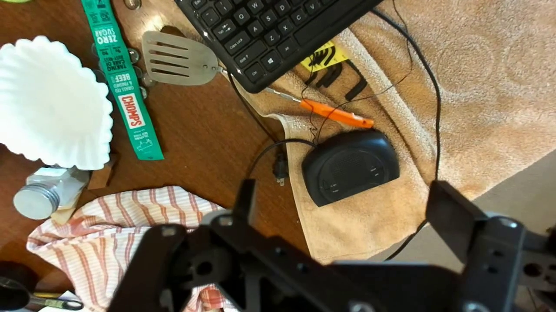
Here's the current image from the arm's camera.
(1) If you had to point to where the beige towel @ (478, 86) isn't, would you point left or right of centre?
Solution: left
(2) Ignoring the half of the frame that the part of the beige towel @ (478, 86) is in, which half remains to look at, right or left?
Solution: left
